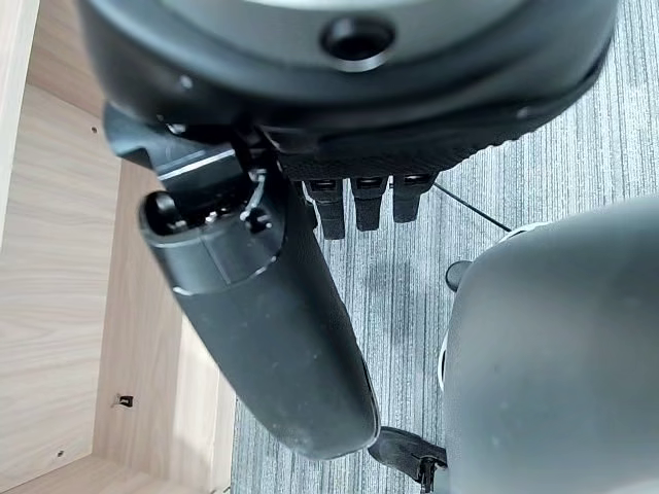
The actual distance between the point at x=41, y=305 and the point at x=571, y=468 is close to 75.2 centimeters.
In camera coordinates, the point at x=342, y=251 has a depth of 62.7 centimeters.
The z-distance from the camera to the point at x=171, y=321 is 62.4 centimeters.
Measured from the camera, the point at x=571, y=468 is 8.7 centimeters away.
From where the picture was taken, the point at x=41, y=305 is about 55.9 centimeters away.
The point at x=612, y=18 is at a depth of 4.4 centimeters.
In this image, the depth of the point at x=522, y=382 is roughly 9.7 centimeters.
